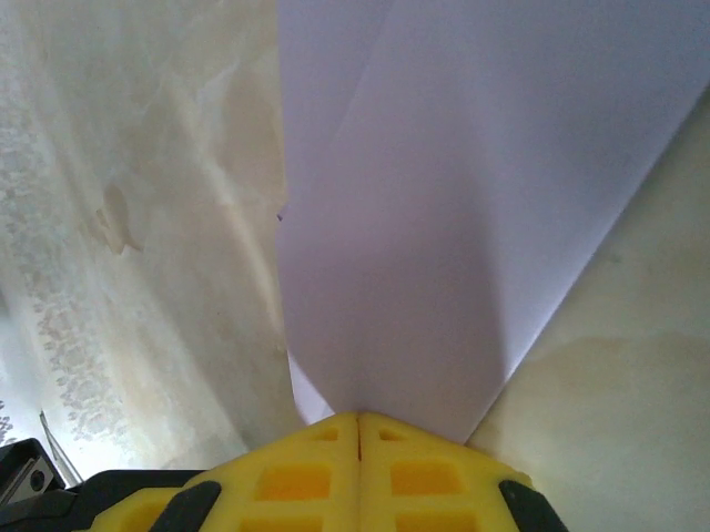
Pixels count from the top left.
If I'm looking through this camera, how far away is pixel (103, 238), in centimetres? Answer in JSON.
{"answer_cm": 18.9}
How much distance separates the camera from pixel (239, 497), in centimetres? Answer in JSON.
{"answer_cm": 6.0}
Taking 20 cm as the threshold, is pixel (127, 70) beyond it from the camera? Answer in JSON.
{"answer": false}
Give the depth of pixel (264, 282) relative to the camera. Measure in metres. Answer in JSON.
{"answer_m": 0.107}
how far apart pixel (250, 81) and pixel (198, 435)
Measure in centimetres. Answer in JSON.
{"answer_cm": 13.9}
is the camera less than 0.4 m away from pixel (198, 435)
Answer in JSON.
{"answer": true}
